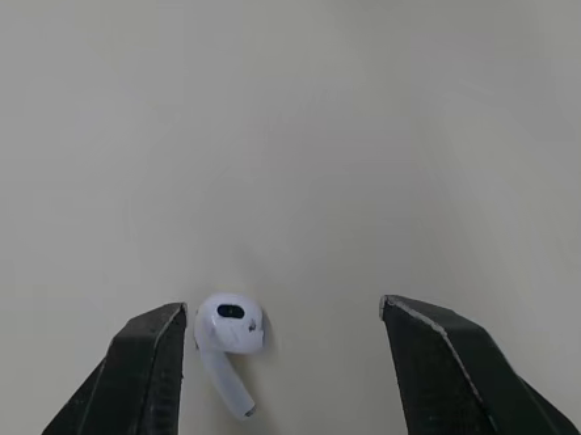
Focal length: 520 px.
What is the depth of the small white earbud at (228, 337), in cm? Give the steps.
Real size ~ 2.3 cm
Opposite edges: (219, 393), (236, 294)
Size in the image = sqrt((236 - 219)**2 + (393 - 294)**2) = 100 px
Distance from the camera = focal length * real size / size in the image = 520 * 2.3 / 100 = 12.0 cm
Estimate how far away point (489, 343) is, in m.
0.073
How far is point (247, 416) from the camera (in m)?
0.120
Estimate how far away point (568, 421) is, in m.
0.064
